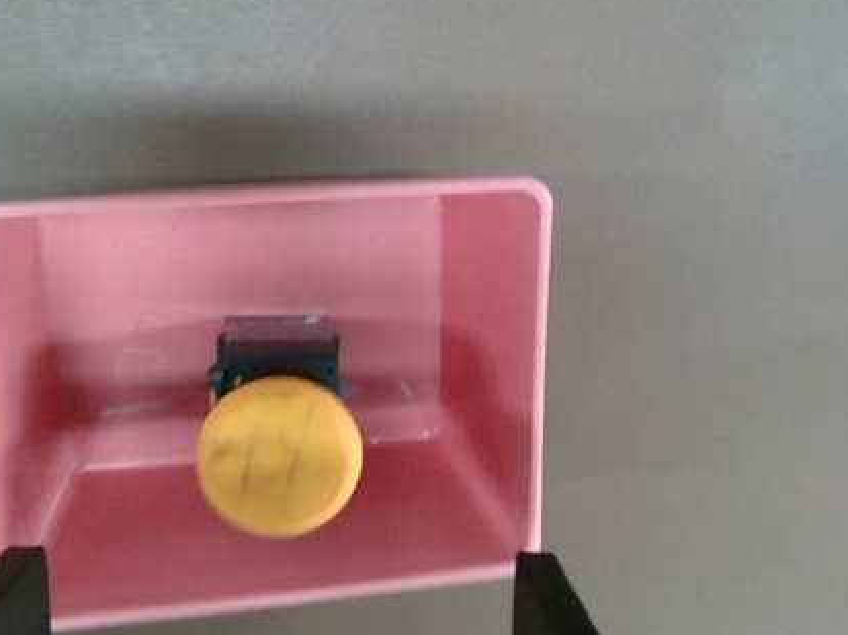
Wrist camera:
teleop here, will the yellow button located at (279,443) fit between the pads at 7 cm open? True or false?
true
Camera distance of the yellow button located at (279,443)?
roughly 18 cm
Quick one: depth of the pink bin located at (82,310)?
roughly 25 cm
